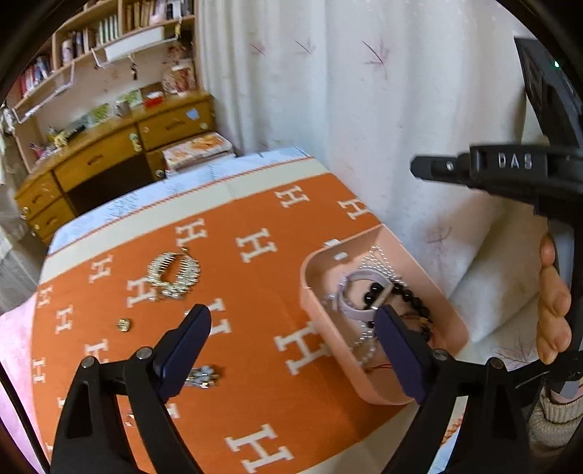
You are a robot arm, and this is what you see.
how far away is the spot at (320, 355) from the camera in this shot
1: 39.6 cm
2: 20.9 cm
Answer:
2
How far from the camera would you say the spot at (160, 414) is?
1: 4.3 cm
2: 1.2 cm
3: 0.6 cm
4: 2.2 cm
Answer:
1
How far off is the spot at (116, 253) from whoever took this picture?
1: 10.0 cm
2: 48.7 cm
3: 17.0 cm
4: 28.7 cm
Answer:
4
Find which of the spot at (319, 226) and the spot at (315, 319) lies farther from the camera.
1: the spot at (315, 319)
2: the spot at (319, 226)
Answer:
2
